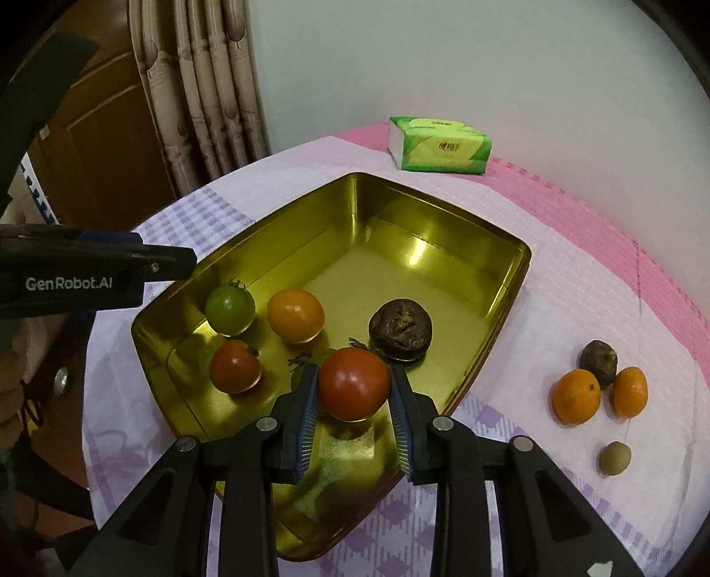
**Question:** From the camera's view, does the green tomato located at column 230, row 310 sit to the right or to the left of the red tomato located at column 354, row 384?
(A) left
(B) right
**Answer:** (A) left

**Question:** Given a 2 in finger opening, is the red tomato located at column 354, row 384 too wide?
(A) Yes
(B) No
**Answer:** (B) No

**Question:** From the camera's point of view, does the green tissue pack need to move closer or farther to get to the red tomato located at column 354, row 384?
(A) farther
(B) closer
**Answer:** (B) closer

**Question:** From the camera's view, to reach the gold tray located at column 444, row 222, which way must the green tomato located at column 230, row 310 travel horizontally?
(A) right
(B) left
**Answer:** (A) right

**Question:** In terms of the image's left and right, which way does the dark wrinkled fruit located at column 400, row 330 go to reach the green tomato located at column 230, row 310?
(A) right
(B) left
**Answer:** (B) left

